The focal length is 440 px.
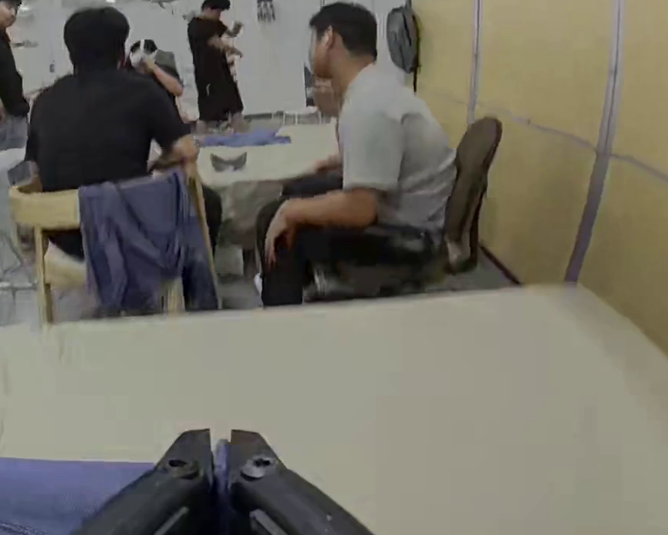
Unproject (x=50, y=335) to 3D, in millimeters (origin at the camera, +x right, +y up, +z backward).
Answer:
(-596, -154, -791)

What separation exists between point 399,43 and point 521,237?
64.81 inches

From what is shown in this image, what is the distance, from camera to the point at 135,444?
0.577 metres

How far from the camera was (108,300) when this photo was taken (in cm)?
105.0

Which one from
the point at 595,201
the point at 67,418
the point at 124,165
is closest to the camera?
the point at 67,418

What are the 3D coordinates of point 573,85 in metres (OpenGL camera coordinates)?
(0.919, 0.637, -1.407)

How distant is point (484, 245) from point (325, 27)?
139.5cm

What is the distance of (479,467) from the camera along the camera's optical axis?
0.575 meters

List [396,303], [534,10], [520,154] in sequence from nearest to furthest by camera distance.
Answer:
[396,303], [534,10], [520,154]

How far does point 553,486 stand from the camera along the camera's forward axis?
0.535 meters

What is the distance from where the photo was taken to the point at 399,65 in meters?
2.853

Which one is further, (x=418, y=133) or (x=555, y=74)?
(x=555, y=74)

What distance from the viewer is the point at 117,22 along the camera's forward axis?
1.079m

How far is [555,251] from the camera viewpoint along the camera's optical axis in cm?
162.2

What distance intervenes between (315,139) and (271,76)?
13.180 ft

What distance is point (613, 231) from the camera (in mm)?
1300

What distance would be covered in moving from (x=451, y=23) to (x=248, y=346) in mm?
2254

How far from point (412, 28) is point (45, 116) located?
2370 millimetres

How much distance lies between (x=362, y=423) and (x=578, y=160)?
1.315 metres

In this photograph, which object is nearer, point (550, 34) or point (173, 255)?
point (173, 255)

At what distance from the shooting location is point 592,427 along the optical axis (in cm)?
62.4

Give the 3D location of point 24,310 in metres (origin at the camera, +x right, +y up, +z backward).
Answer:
(-1.408, -0.219, -1.659)

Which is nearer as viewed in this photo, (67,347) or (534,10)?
(67,347)
